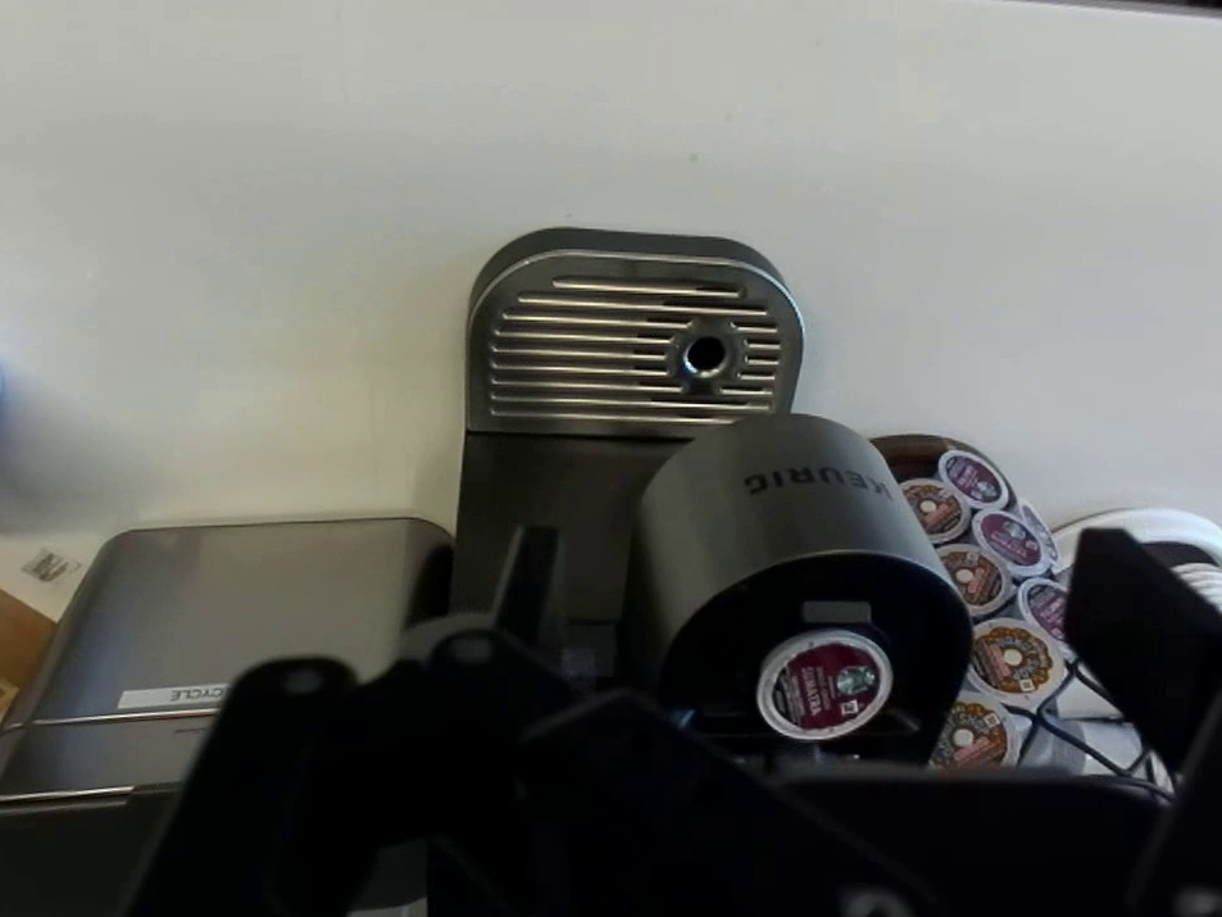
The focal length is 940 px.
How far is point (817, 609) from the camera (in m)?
0.331
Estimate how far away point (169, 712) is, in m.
0.502
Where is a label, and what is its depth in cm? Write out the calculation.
Location: (970, 476)
Edge pixels: (944, 454), (1005, 503)
Size in the image = √((1005 − 944)² + (503 − 454)²) = 78 px
Physical size ≈ 4.9 cm
Distance = focal length × physical size / size in the image = 940 × 4.9 / 78 = 59.1 cm
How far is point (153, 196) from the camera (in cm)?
51.3
